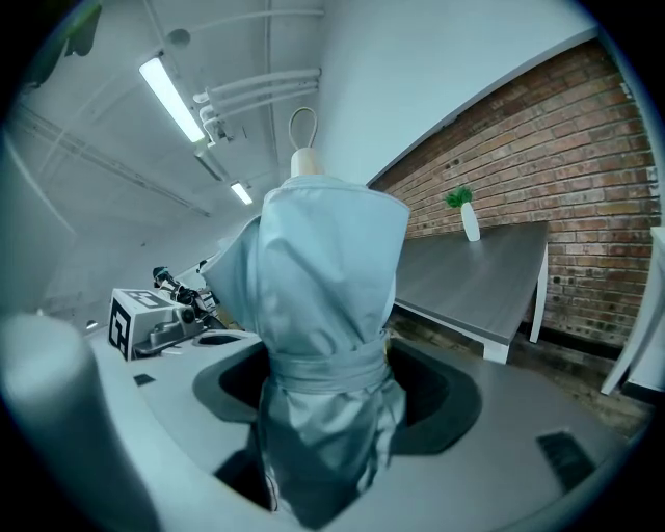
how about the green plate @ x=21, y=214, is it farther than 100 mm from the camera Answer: no green plate visible
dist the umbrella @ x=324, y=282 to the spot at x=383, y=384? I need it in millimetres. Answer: 58 mm
